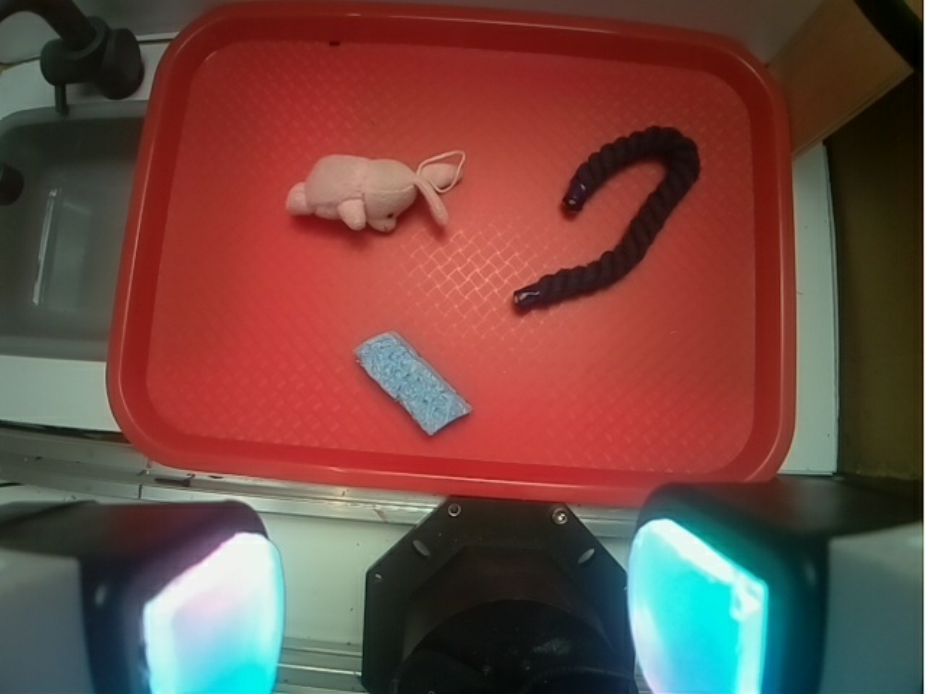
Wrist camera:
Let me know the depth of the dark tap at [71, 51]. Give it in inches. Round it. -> roughly 12 inches
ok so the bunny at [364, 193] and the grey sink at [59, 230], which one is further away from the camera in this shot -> the grey sink
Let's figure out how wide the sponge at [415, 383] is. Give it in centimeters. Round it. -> roughly 3 centimeters
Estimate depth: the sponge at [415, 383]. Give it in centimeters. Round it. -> roughly 28 centimeters
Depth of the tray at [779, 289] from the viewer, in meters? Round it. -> roughly 0.28 meters
